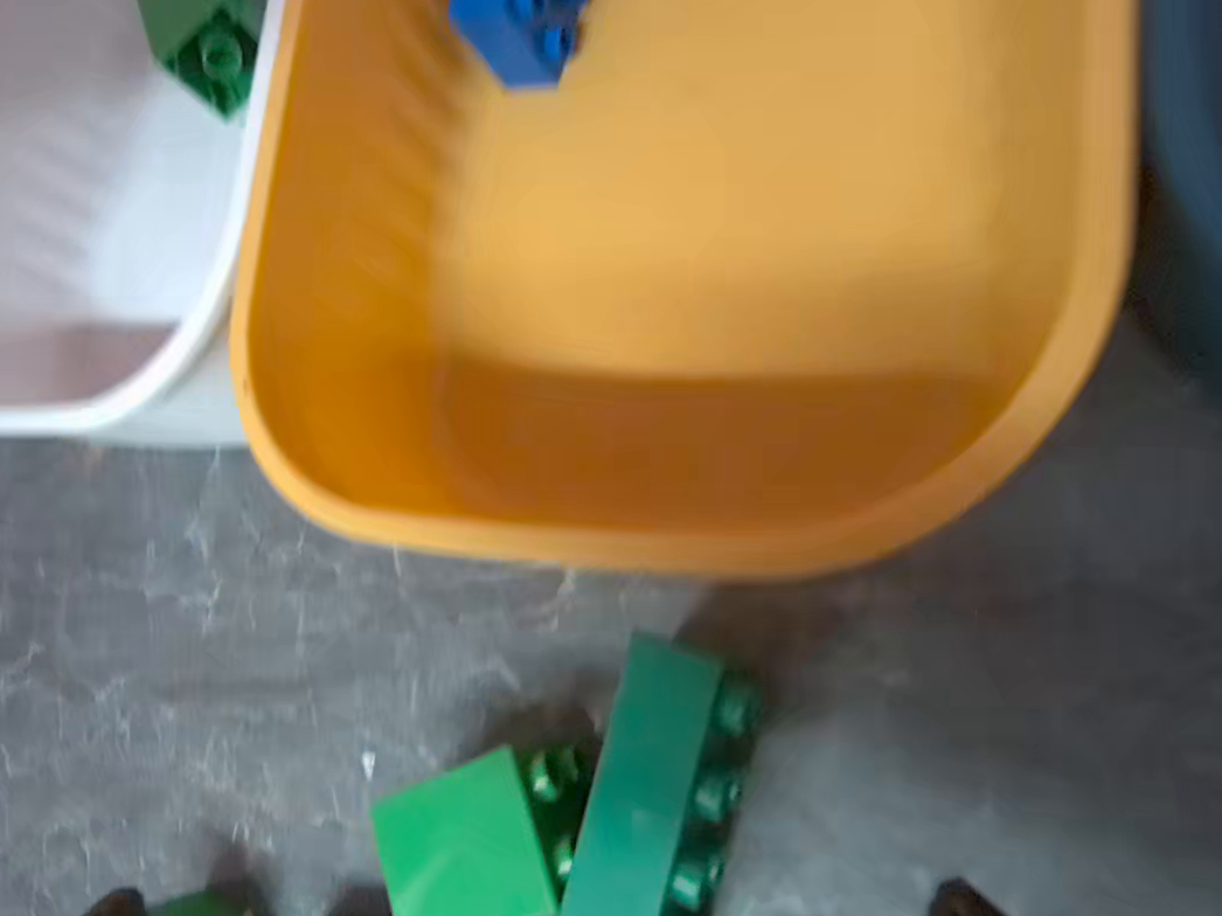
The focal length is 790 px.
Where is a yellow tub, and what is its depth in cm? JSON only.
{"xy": [691, 313], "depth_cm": 19.7}
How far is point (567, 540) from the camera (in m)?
0.134
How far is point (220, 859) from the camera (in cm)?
23.4
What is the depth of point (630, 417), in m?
0.198
